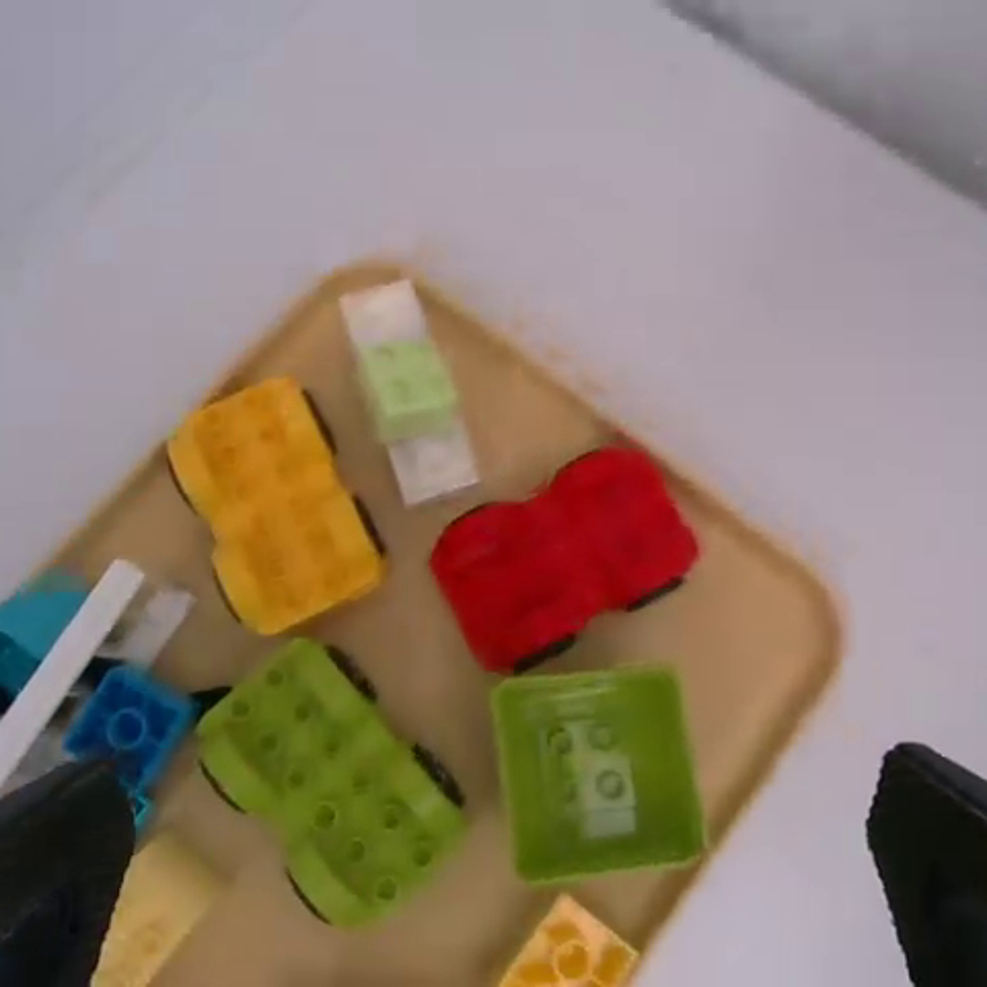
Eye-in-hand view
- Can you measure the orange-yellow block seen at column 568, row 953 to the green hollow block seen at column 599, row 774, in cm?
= 6.0
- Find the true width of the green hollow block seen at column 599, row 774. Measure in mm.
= 66
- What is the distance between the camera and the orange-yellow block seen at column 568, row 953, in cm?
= 27.2
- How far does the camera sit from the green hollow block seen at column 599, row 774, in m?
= 0.279
